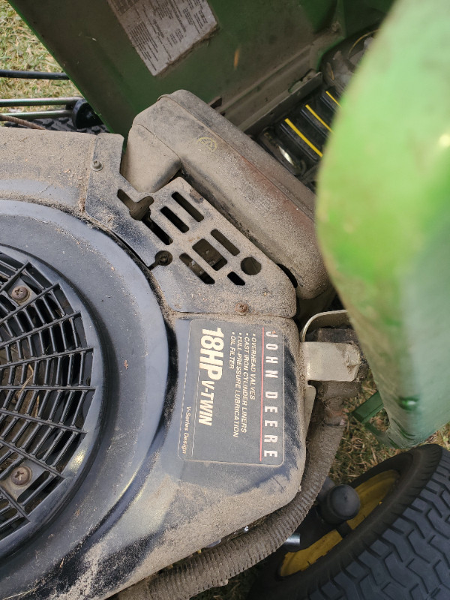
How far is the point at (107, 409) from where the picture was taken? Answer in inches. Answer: 23.9 inches
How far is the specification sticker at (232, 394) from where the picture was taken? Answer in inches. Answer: 24.4 inches
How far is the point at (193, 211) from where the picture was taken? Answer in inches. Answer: 27.2 inches
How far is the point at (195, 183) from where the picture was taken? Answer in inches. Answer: 27.6 inches
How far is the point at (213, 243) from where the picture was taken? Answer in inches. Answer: 26.2 inches
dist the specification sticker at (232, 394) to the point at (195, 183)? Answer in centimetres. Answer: 20.4 centimetres
